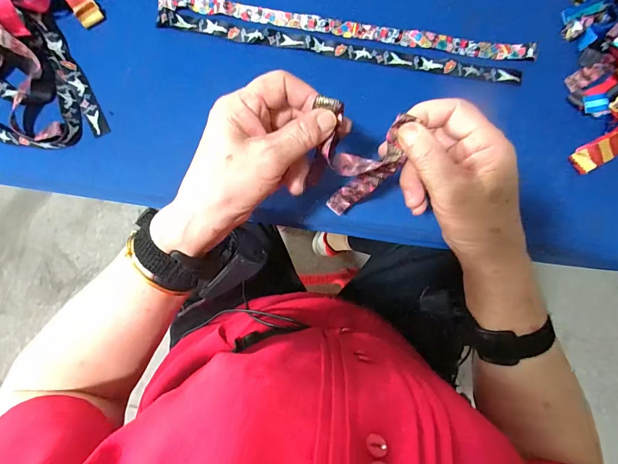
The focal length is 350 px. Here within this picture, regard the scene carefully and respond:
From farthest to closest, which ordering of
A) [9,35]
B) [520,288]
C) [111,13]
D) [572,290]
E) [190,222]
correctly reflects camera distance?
[572,290] > [111,13] > [9,35] > [520,288] > [190,222]

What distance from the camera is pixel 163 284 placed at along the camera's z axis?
264mm

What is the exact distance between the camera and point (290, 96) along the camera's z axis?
258 mm

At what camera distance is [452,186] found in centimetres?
24.6

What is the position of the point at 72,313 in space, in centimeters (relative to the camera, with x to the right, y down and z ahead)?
(-19.0, 6.6, 27.8)

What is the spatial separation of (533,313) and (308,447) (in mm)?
211

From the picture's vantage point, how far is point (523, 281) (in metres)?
0.268

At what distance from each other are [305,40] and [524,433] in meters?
0.461

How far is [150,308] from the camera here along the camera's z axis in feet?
0.895

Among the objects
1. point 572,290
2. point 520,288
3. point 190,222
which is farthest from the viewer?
point 572,290

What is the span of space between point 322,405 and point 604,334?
4.396 feet

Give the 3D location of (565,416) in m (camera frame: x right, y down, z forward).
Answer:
(0.218, 0.156, 0.293)

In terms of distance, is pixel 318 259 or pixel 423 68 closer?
pixel 423 68

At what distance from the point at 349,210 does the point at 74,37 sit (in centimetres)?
37.8

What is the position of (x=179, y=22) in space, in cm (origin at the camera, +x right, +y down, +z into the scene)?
(-15.2, -24.5, 40.5)

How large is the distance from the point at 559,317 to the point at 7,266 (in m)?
1.799

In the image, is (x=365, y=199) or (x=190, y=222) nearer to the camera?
(x=190, y=222)

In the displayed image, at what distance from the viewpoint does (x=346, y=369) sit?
24.7 centimetres

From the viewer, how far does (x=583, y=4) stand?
0.414m

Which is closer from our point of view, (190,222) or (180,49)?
(190,222)

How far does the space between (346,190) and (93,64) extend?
33.2 centimetres

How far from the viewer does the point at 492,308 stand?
28.8 cm

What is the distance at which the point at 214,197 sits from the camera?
0.236m
